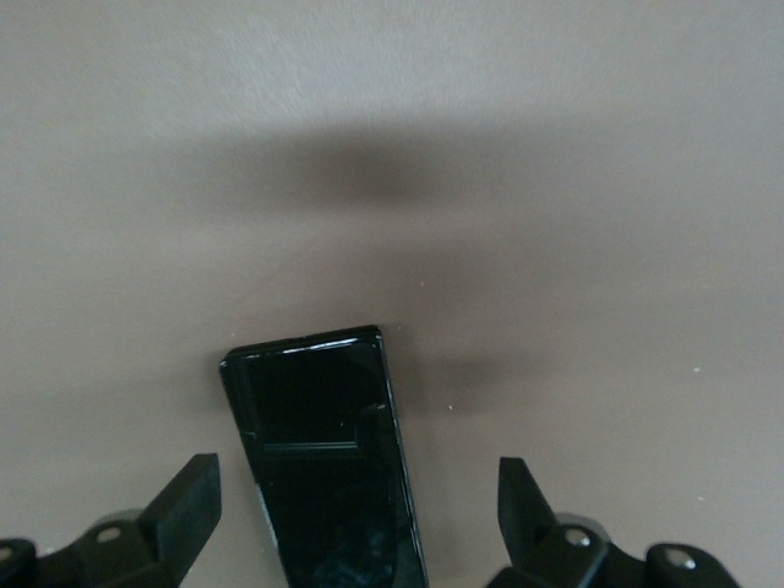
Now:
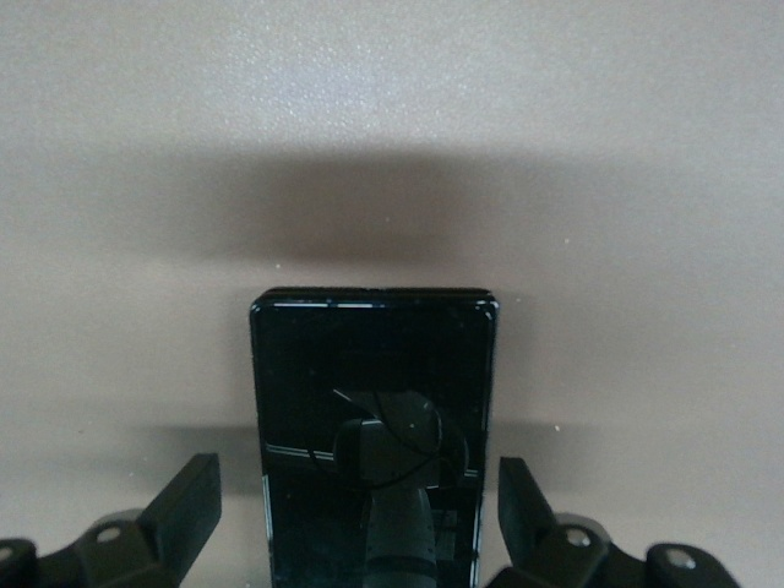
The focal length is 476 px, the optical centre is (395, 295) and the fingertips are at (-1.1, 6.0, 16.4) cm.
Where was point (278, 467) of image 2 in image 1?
[274, 462]
